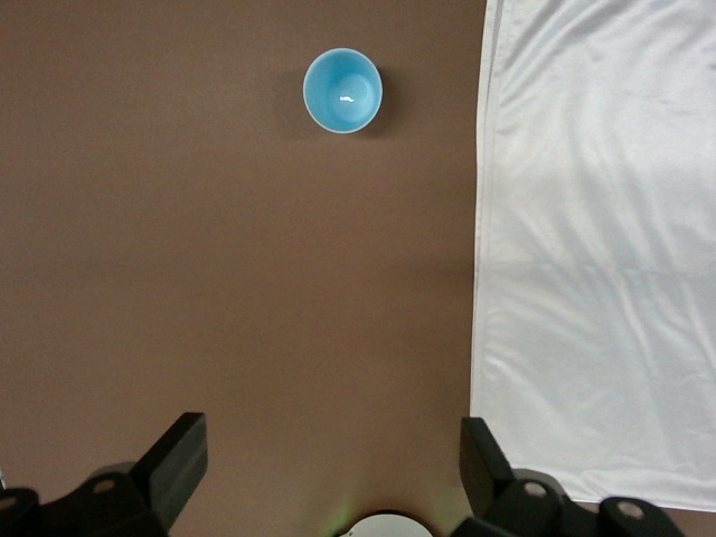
depth reading for the surface at <574, 95>: 47.1 cm
camera proximity the surface at <58, 478> vs the surface at <584, 437>: The surface at <584, 437>
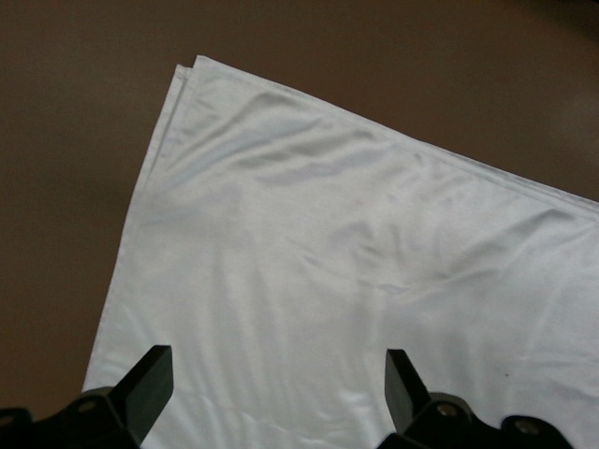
depth reading for the surface at <456, 386>: 40.0 cm
camera proximity the surface at <196, 436> vs the surface at <545, 30>: The surface at <545, 30>
